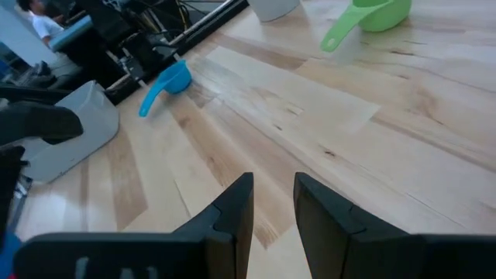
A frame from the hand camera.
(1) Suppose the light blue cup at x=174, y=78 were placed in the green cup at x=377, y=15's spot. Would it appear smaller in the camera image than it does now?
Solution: no
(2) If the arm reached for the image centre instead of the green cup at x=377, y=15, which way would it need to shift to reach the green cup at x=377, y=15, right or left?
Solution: right
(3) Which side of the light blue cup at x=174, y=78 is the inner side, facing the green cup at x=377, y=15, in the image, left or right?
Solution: right
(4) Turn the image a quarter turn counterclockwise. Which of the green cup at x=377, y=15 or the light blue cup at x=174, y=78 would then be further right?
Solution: the light blue cup
